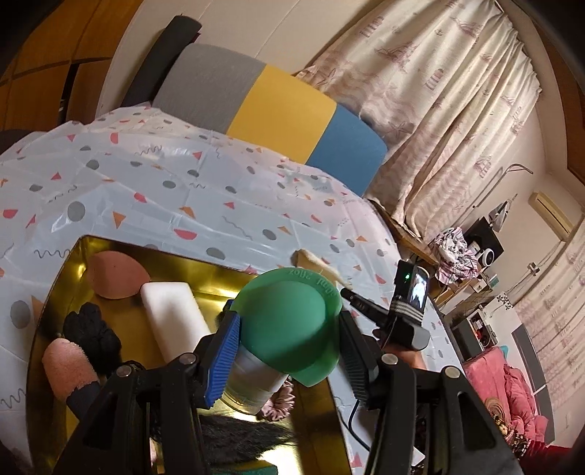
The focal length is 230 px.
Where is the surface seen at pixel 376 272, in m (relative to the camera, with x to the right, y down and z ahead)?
(0.248, 0.048, 0.592)

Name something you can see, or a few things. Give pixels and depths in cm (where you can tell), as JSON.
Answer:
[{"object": "black glove", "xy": [91, 334]}, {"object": "brown egg-shaped sponge", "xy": [117, 276], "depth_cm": 16.9}, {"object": "pink scrunchie", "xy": [280, 404], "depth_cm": 19.4}, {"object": "white foam block", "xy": [172, 314], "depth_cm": 19.5}, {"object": "pink fuzzy sock", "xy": [68, 365]}, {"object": "gold tray", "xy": [204, 266], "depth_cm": 24.0}]

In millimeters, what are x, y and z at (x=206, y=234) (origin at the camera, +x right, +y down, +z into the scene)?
(-129, -32, 338)

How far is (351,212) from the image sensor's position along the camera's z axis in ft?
2.41

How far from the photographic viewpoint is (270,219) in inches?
19.15

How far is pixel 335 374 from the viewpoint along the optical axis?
0.28m

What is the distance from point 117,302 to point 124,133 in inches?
17.31

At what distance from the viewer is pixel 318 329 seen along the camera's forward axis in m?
0.10

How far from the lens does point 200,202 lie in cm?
38.8

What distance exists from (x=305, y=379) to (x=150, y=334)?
0.17m

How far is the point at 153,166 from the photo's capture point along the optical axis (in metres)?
0.39

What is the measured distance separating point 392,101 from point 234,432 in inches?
53.10

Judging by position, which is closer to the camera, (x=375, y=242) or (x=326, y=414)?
(x=326, y=414)

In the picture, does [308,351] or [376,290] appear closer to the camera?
[308,351]

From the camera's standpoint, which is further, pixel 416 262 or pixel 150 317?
pixel 416 262

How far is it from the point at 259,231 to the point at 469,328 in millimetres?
2825

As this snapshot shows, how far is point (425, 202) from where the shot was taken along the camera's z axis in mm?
1263

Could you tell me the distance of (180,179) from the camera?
0.41m
